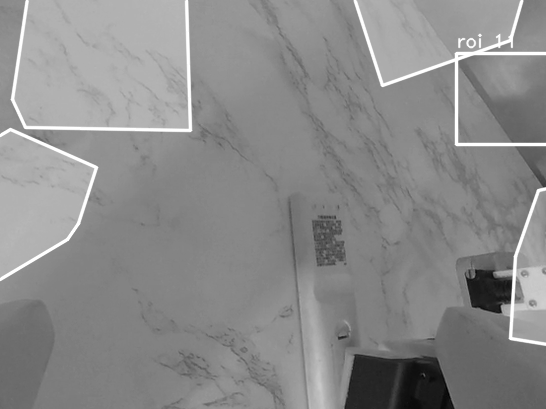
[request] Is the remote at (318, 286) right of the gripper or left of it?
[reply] Right
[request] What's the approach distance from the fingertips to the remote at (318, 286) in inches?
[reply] 5.7 inches
